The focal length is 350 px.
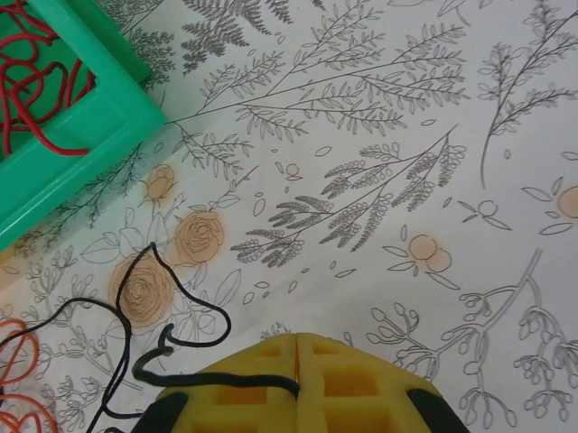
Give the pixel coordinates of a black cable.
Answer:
(127, 329)

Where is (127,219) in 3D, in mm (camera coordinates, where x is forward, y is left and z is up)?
(188, 88, -2)

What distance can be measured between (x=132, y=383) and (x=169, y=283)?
5.0 centimetres

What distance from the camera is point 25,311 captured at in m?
0.195

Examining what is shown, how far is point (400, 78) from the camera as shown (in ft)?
0.525

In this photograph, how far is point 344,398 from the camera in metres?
0.061

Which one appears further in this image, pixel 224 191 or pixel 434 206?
pixel 224 191

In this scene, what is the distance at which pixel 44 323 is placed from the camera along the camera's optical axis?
0.190 m

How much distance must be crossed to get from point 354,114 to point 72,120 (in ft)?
0.413

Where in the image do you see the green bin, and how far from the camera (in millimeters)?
(90, 126), 156 millimeters

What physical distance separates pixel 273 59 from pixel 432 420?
0.568 feet

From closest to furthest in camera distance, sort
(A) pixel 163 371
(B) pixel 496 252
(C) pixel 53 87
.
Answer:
(B) pixel 496 252 → (A) pixel 163 371 → (C) pixel 53 87

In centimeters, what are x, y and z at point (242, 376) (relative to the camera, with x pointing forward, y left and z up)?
(7.2, 1.0, -3.3)

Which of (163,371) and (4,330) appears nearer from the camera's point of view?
(163,371)

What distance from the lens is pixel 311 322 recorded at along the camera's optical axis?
0.490ft

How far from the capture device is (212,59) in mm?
193

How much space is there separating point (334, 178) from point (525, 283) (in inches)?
3.35

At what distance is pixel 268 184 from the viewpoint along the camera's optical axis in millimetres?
168

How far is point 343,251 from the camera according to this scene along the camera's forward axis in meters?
0.152
